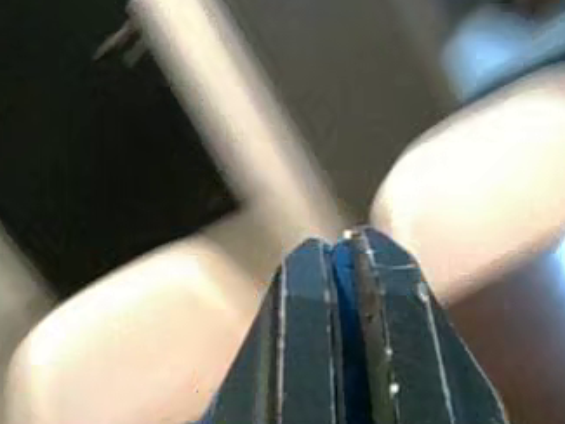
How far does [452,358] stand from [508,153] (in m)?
0.738

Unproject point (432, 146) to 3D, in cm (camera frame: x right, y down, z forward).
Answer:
(17.4, -7.6, 81.9)

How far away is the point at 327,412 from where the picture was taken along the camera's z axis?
0.071m

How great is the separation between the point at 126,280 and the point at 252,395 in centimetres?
85.9

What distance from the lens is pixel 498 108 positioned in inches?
31.46

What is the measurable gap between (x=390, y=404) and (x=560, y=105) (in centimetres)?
77.7

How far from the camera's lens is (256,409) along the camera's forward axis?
7.2 cm

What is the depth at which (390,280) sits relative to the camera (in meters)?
0.088

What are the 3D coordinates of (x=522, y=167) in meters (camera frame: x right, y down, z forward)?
(0.262, -0.049, 0.768)

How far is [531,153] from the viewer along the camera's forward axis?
77.0 centimetres

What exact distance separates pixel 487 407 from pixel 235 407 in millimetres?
26

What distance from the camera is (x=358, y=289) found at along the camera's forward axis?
0.295 ft

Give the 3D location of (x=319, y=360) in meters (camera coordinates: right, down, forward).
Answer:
(0.004, 0.016, 0.076)

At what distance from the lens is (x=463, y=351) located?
8.0 cm

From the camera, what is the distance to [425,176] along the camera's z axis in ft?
2.585

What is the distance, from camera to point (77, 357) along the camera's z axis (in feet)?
2.894
